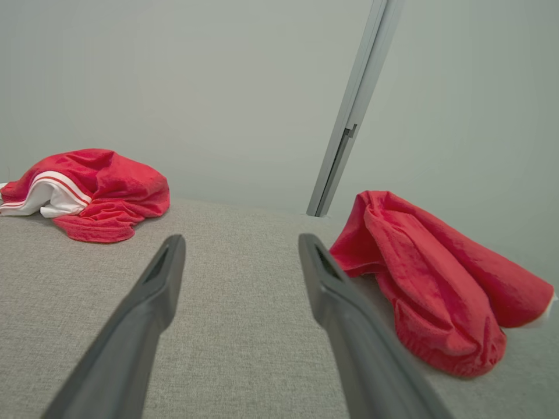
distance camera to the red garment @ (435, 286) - 259 millimetres
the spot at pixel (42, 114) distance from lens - 619 millimetres
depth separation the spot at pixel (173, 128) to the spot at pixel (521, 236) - 329 millimetres
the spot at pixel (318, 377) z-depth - 222 millimetres
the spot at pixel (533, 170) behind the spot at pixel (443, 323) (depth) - 659 millimetres
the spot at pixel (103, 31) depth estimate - 574 millimetres
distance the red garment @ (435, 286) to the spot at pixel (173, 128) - 638 millimetres
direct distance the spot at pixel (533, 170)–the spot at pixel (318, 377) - 1017 millimetres
